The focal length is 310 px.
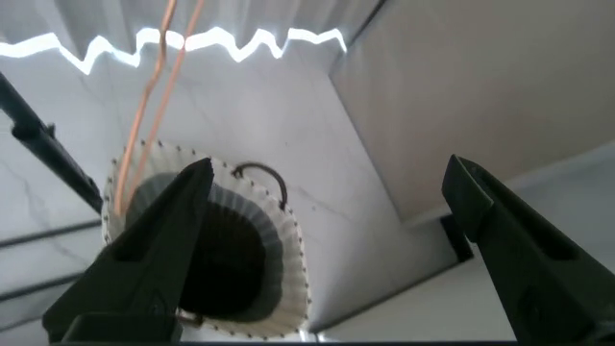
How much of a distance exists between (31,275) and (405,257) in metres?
1.246

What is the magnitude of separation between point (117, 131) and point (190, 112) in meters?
0.252

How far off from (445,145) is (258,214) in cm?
68.4

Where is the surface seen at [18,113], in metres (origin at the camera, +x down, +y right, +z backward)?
(-0.062, -0.298, -0.319)

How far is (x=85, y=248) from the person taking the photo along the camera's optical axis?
0.912 metres

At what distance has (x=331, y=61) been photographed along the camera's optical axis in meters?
1.496

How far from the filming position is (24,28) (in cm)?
97.1

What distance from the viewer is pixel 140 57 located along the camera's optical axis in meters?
1.153

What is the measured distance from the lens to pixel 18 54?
1.012m

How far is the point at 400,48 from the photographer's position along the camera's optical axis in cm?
115.0

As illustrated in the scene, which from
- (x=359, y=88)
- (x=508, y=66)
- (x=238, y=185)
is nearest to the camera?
(x=238, y=185)

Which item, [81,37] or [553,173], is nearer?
[553,173]

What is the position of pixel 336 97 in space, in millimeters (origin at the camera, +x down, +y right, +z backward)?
(-350, 144, -1434)

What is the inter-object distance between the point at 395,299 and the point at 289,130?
75.2 centimetres

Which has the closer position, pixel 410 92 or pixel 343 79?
pixel 410 92

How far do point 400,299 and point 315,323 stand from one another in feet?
0.996

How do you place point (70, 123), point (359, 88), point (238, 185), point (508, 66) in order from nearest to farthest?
point (238, 185), point (508, 66), point (70, 123), point (359, 88)

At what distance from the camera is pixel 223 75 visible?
1.265 m

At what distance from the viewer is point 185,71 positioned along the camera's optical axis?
121.0cm

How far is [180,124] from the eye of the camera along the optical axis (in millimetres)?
1136

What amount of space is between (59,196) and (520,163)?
1.375 meters

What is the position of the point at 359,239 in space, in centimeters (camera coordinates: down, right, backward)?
(26.1, 21.4, -122.5)

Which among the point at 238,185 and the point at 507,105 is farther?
the point at 507,105
